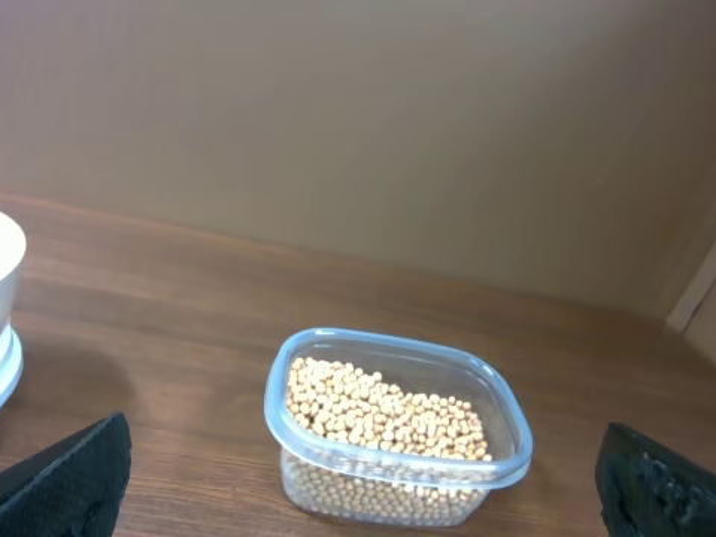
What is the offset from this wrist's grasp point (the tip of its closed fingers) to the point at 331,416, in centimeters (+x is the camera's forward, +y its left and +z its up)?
(18.9, 1.6, -5.2)

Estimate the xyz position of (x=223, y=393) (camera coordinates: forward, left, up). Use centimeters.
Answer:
(36.8, 10.2, -9.4)

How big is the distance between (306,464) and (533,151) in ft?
1.573

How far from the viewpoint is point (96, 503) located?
0.273 feet

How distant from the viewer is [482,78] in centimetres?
55.1

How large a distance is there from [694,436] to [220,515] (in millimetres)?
441

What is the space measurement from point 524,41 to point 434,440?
1.478 ft

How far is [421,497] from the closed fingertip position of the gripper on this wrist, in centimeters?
20.6

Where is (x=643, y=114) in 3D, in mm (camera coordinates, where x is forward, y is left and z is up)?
(578, -347, 188)

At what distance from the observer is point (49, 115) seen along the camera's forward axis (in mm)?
547

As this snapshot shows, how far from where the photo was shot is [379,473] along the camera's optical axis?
25.0 cm

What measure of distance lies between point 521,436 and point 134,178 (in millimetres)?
514

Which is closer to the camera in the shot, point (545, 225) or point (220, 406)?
point (220, 406)

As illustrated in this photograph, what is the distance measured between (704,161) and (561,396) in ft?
1.265

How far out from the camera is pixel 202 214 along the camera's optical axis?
0.608 meters

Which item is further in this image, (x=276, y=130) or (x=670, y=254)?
(x=670, y=254)

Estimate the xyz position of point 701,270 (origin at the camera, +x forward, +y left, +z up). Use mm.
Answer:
(665, -482, -3)

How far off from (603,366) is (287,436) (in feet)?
1.388

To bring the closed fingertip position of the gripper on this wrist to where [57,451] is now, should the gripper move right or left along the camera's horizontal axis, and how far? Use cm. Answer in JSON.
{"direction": "left", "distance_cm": 4.8}

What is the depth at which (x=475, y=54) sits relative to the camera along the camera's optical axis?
540 mm

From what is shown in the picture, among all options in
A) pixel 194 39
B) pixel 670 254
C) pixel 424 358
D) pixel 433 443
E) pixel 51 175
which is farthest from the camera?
pixel 670 254

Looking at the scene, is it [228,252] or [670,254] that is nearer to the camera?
[228,252]

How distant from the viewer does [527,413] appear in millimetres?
431

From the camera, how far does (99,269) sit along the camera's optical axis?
1.574 feet

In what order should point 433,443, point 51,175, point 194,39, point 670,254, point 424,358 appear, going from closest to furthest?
1. point 433,443
2. point 424,358
3. point 194,39
4. point 51,175
5. point 670,254

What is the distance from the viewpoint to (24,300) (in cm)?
41.1

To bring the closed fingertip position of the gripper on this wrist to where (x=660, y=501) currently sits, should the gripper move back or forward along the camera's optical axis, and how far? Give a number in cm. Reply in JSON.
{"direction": "back", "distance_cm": 2.0}
